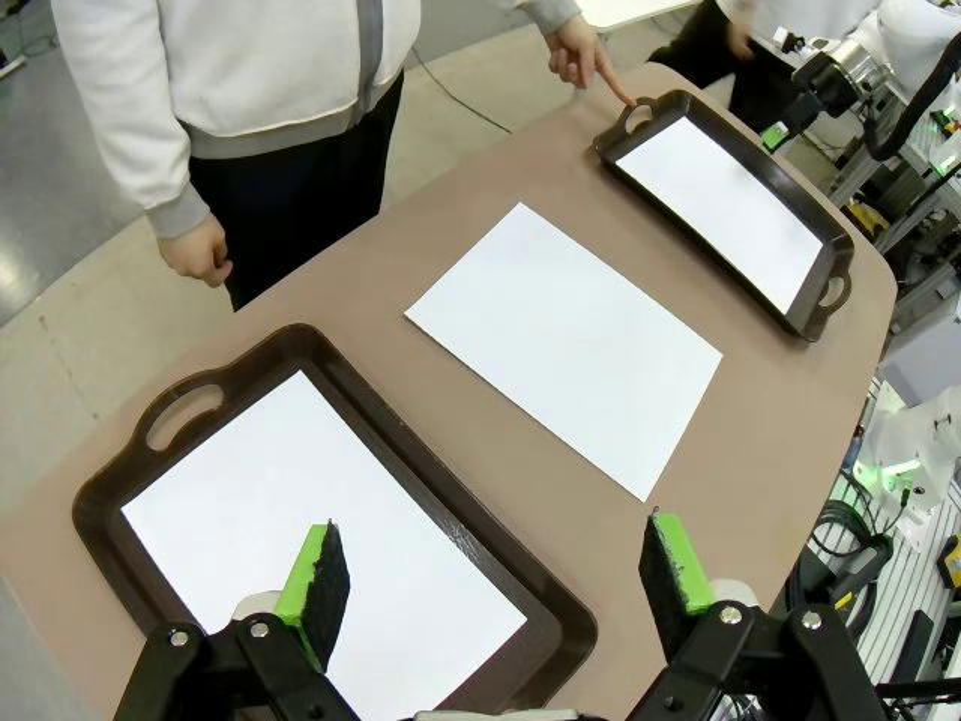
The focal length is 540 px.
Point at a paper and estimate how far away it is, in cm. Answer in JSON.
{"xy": [545, 322], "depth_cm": 55.6}
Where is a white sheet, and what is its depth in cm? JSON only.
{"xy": [682, 165], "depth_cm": 70.7}
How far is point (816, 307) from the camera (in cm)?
64.9
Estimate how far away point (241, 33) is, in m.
0.406
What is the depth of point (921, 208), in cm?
144.0
